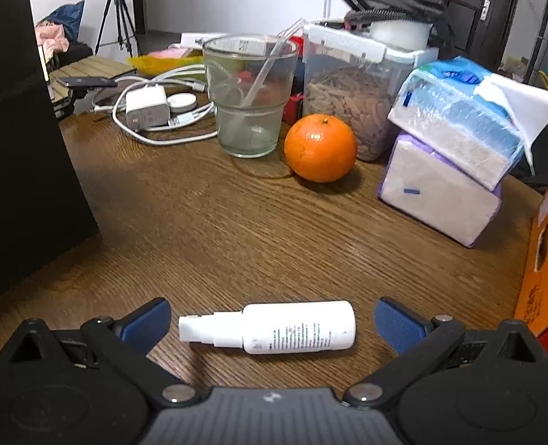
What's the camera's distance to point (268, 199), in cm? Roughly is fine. 27
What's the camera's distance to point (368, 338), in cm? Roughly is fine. 18
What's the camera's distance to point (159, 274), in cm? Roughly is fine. 21
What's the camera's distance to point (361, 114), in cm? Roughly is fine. 28
